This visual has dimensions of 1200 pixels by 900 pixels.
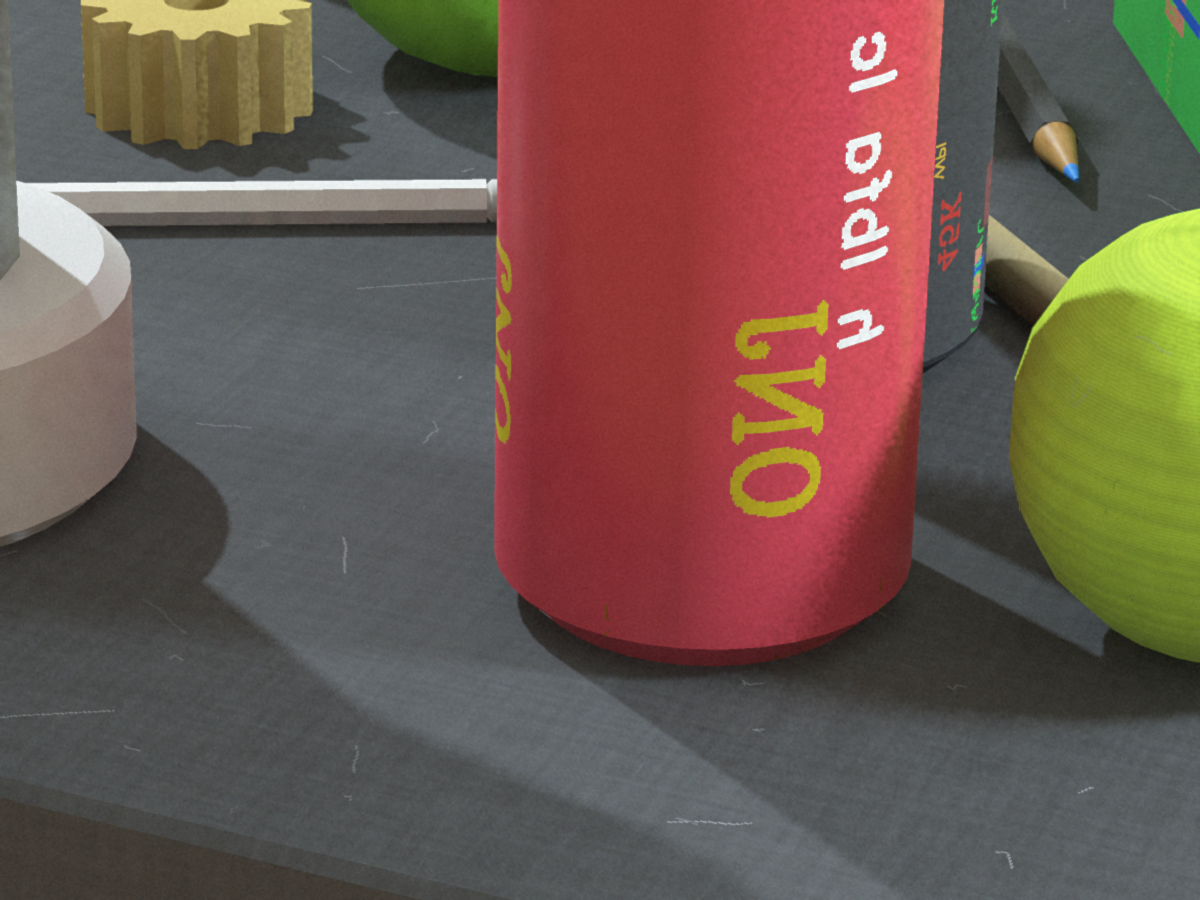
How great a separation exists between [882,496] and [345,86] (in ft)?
0.789

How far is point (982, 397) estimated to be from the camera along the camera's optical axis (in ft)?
2.210

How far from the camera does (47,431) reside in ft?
2.013

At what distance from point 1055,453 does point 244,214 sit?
206 millimetres

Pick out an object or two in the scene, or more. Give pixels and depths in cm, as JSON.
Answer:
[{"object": "gear", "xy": [197, 67], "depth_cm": 75.8}]

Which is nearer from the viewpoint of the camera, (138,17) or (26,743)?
(26,743)

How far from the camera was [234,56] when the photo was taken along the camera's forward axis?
0.759 metres

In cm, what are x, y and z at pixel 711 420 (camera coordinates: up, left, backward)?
(0.4, -1.5, -56.7)

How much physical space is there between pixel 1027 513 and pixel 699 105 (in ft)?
0.270

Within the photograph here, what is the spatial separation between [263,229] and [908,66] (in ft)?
0.661

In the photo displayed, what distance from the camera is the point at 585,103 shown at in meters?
0.553

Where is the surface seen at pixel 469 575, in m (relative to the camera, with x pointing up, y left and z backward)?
(-0.019, 0.019, -0.614)

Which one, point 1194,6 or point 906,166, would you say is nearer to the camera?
point 906,166

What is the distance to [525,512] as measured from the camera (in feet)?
1.933

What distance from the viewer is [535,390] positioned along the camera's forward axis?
0.579 metres

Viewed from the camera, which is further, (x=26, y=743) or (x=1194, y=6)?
(x=1194, y=6)

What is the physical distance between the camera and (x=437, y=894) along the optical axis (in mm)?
537

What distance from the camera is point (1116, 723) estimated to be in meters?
0.578
